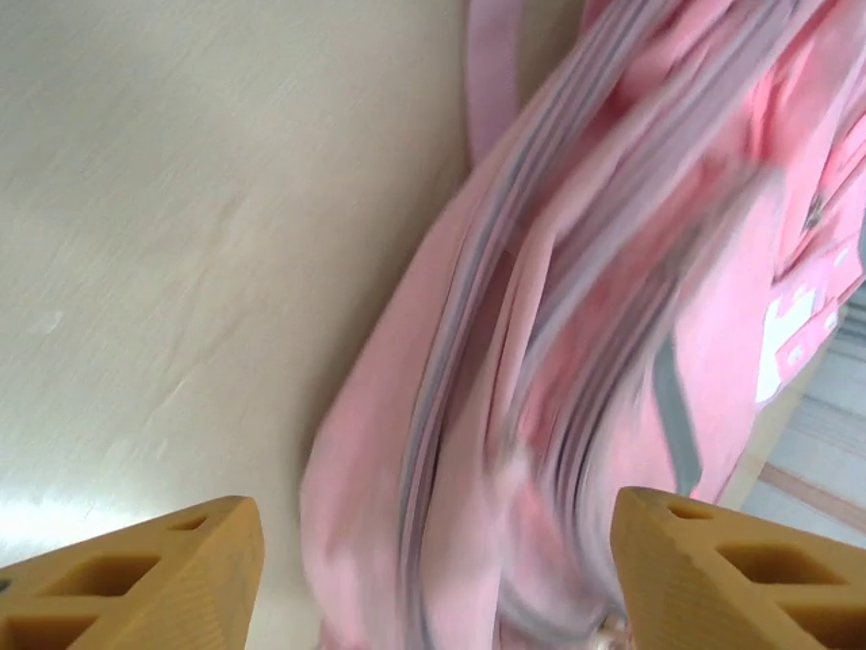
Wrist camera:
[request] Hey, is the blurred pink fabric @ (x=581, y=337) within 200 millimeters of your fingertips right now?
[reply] yep
